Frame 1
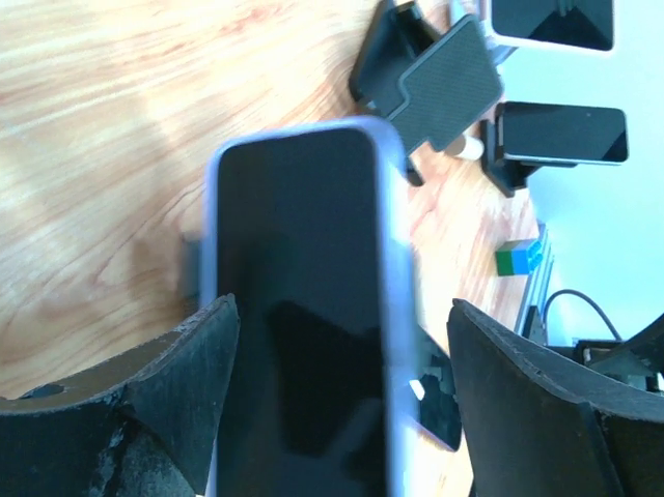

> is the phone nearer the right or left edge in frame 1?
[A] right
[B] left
[A]
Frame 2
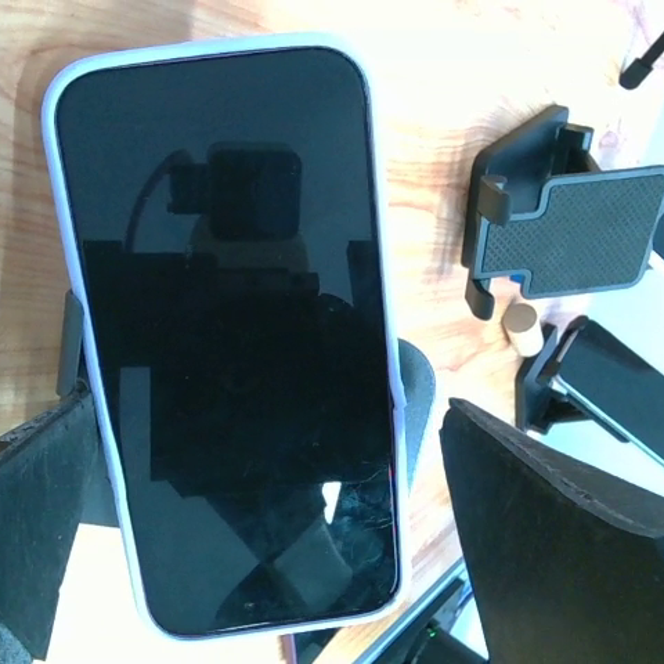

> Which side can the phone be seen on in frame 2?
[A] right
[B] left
[B]
